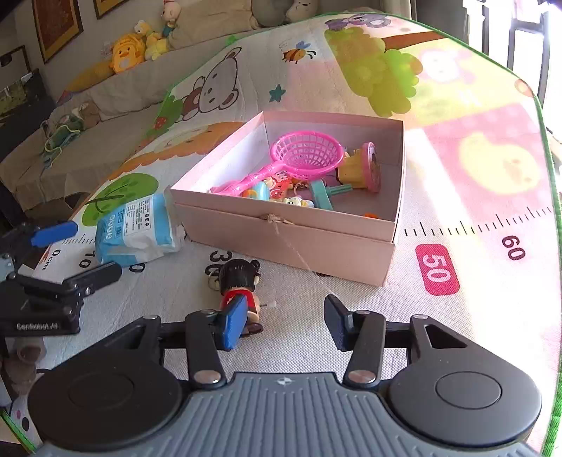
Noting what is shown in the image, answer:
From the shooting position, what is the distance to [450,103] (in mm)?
326

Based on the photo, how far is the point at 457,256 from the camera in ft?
0.687

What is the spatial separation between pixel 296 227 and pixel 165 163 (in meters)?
0.343

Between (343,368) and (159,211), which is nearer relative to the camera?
(343,368)

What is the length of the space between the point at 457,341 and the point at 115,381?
0.324 ft

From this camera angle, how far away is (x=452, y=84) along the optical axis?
0.324m

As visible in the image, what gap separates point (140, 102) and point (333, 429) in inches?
66.10

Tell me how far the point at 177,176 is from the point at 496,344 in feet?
1.483

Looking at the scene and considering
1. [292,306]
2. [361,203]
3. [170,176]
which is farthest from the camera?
[170,176]

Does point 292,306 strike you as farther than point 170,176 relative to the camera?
No

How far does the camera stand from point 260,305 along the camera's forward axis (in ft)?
0.682

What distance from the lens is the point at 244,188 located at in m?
0.241

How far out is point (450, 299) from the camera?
0.182m

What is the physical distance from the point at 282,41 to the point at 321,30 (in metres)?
0.101

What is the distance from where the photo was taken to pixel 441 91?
335 millimetres

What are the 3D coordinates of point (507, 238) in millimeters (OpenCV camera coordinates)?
(233, 1, 201)

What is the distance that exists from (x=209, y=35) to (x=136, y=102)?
0.610 metres

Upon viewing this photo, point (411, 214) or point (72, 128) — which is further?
point (72, 128)

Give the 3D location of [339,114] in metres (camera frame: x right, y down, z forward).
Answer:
(0.070, -0.156, 0.303)

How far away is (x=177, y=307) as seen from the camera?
21.5cm

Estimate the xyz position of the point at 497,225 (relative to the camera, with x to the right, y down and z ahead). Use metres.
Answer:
(0.232, -0.013, 0.216)

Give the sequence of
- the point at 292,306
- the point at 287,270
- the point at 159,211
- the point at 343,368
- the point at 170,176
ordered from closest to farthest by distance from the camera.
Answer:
the point at 343,368, the point at 292,306, the point at 287,270, the point at 159,211, the point at 170,176

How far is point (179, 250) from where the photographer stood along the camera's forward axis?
0.872 ft
